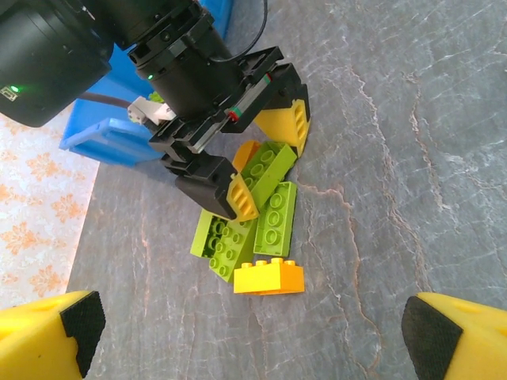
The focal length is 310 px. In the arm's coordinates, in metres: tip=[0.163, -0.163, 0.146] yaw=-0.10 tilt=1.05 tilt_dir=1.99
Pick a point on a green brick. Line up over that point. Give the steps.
Green brick: pixel (273, 233)
Spot straight below the gripper: (409, 313)
Error right in the picture ≈ -0.095 m
Error up in the picture ≈ 0.067 m
Picture right, in the arm's axes = (cos(yaw), sin(yaw)) = (cos(-0.10), sin(-0.10)) = (0.995, -0.100)
Picture up, in the arm's axes = (-sin(yaw), cos(yaw)) = (0.100, 0.995)
Move = error right · picture right + error up · picture up = -0.095 · (0.995, -0.100) + 0.067 · (0.100, 0.995) = (-0.088, 0.076) m
Target = tip + move = (0.163, -0.163) + (-0.088, 0.076) = (0.075, -0.087) m
Length of the move = √((-0.088)² + 0.076²) = 0.116 m
Lined up already (within 0.02 m)? 0.116 ≥ 0.02, so no
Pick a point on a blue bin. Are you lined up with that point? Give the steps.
Blue bin: pixel (99, 134)
Spot straight below the gripper: (409, 313)
Error right in the picture ≈ -0.284 m
Error up in the picture ≈ 0.208 m
Picture right, in the arm's axes = (cos(yaw), sin(yaw)) = (cos(-0.10), sin(-0.10)) = (0.995, -0.100)
Picture up, in the arm's axes = (-sin(yaw), cos(yaw)) = (0.100, 0.995)
Move = error right · picture right + error up · picture up = -0.284 · (0.995, -0.100) + 0.208 · (0.100, 0.995) = (-0.262, 0.235) m
Target = tip + move = (0.163, -0.163) + (-0.262, 0.235) = (-0.099, 0.072) m
Length of the move = √((-0.262)² + 0.235²) = 0.352 m
Lined up (within 0.02 m)? 0.352 ≥ 0.02, so no
